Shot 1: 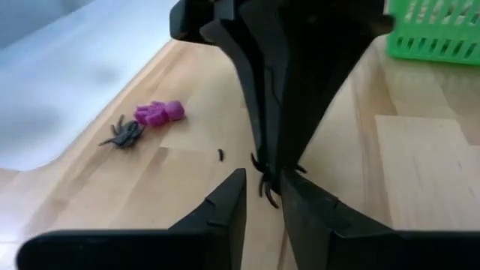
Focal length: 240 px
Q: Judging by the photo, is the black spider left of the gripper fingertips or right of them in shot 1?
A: Left.
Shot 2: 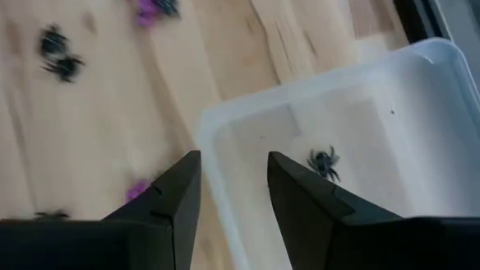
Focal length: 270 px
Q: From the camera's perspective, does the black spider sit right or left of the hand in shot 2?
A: Right.
